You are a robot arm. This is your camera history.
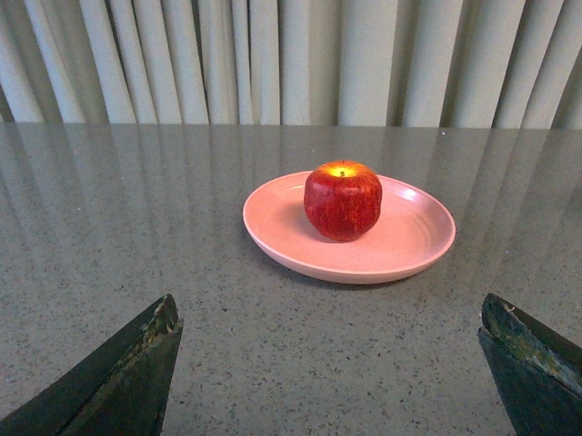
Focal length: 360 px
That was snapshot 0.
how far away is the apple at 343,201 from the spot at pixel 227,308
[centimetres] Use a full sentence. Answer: A straight line from the spot at pixel 227,308 to the apple at 343,201 would be 12.6 centimeters long.
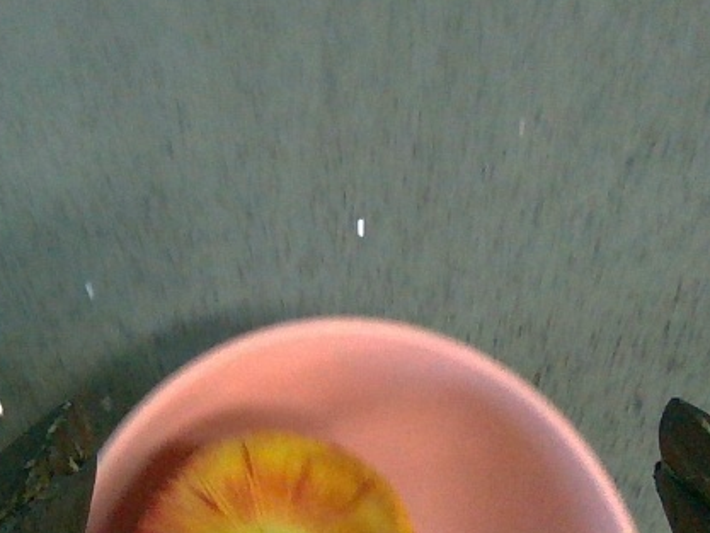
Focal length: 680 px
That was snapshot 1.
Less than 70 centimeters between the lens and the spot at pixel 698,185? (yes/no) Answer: yes
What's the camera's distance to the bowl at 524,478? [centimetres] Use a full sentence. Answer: Measured from the camera, the bowl at 524,478 is 17.5 centimeters away.
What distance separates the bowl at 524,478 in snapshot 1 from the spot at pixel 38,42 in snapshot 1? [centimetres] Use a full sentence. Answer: The vector from the bowl at 524,478 in snapshot 1 to the spot at pixel 38,42 in snapshot 1 has a length of 27.6 centimeters.
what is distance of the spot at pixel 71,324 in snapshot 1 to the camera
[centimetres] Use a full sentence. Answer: The camera sees the spot at pixel 71,324 in snapshot 1 at a depth of 22.9 centimeters.
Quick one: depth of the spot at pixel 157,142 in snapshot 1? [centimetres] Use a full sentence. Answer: The range from the camera to the spot at pixel 157,142 in snapshot 1 is 27.6 centimeters.
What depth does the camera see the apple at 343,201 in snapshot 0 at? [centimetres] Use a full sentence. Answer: The distance between the lens and the apple at 343,201 in snapshot 0 is 30.3 centimeters.
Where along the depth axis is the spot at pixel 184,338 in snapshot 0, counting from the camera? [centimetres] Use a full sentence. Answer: The spot at pixel 184,338 in snapshot 0 lies at roughly 24.1 centimeters from the camera.
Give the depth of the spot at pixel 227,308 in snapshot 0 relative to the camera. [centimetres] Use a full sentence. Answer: The spot at pixel 227,308 in snapshot 0 appears at a camera distance of 26.7 centimeters.
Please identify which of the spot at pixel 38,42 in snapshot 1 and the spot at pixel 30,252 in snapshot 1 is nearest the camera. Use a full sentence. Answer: From the camera's viewpoint, the closer of the spot at pixel 38,42 in snapshot 1 and the spot at pixel 30,252 in snapshot 1 is the spot at pixel 30,252 in snapshot 1.
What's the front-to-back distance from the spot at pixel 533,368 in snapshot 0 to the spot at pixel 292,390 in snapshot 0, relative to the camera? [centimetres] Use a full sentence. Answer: The front-to-back separation from the spot at pixel 533,368 in snapshot 0 back to the spot at pixel 292,390 in snapshot 0 is 13.0 centimeters.
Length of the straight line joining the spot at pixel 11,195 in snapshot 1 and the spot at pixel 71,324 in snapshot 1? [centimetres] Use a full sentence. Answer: The estimated distance from the spot at pixel 71,324 in snapshot 1 to the spot at pixel 11,195 in snapshot 1 is 6.5 centimeters.
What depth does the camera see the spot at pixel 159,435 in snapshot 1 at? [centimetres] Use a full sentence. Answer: In camera coordinates, the spot at pixel 159,435 in snapshot 1 has a depth of 15.7 centimeters.
